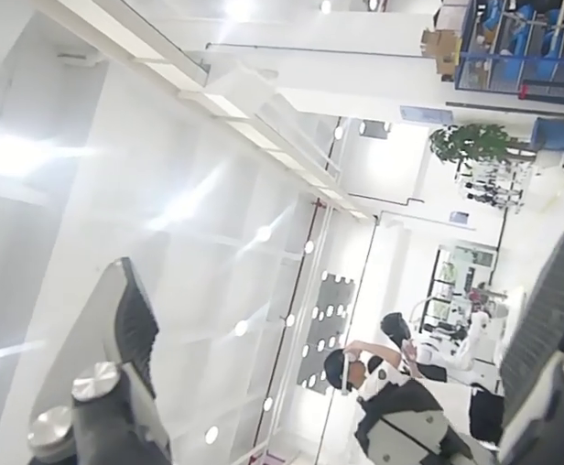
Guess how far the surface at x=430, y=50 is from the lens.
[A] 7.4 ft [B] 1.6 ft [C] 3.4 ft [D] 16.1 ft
D
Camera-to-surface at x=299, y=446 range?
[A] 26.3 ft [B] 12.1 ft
A
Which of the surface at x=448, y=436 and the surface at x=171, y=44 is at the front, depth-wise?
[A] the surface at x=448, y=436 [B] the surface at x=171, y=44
A
